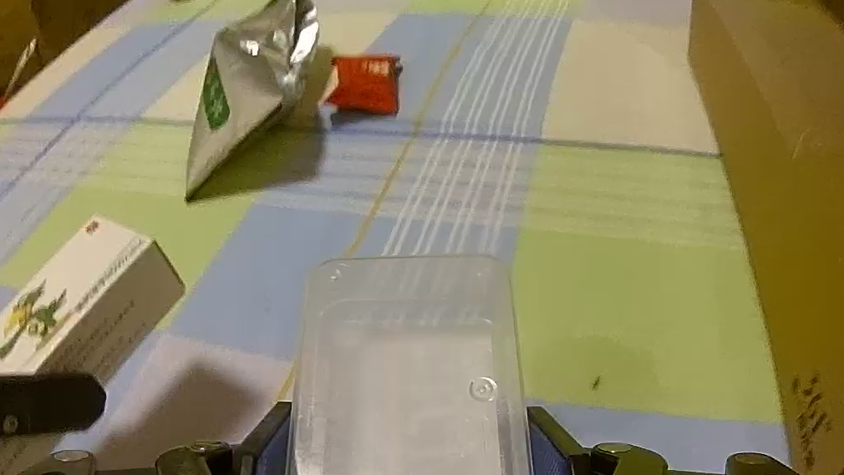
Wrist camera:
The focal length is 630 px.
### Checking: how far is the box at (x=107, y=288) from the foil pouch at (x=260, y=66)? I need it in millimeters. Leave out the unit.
220

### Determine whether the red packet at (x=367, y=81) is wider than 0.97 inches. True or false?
True

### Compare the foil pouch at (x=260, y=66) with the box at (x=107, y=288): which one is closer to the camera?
box

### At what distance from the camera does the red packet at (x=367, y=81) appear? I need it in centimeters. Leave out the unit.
38.8

